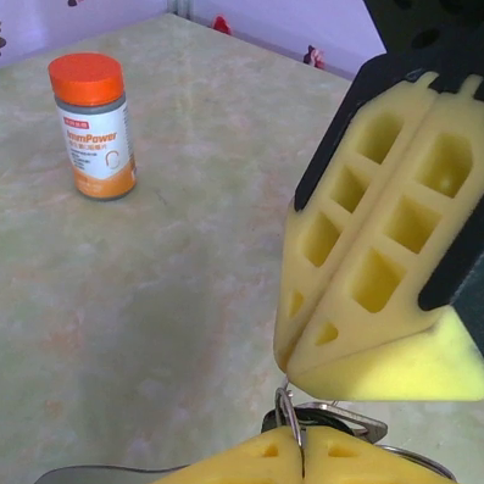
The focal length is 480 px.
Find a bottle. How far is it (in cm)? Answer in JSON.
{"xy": [88, 87], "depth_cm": 34.6}
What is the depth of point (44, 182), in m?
0.425
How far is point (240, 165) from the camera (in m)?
0.486
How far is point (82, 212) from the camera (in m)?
0.404
